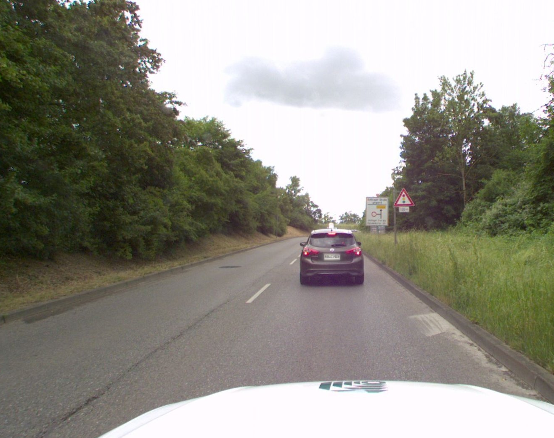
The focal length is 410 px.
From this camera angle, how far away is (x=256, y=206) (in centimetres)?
3723

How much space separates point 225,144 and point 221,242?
25.0 feet

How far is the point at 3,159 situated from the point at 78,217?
265cm

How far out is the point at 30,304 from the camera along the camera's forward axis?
843 centimetres

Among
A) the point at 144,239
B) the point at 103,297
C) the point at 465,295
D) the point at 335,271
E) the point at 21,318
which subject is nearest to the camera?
the point at 465,295

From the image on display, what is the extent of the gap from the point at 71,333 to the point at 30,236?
4909 mm

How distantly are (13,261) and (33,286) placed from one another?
55.2 inches

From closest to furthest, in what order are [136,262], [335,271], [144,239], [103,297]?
1. [103,297]
2. [335,271]
3. [136,262]
4. [144,239]

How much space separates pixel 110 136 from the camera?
525 inches

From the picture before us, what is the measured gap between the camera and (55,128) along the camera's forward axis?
11046mm

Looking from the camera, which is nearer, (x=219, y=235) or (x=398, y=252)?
(x=398, y=252)

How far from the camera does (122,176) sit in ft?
52.8

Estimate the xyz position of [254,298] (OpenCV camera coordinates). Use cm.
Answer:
(-40, 173, 917)

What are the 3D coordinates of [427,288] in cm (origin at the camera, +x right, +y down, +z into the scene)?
(333, 150, 850)

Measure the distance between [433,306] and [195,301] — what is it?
4951mm

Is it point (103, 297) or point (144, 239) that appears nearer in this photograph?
point (103, 297)

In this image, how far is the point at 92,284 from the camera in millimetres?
10830

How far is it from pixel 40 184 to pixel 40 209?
594mm

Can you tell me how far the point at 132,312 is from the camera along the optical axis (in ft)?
26.5

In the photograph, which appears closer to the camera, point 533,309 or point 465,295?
point 533,309

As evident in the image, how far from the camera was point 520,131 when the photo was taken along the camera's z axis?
63.0 feet

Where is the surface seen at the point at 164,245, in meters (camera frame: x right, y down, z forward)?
(-4.92, 1.24, 19.92)

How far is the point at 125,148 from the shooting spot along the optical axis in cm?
1293
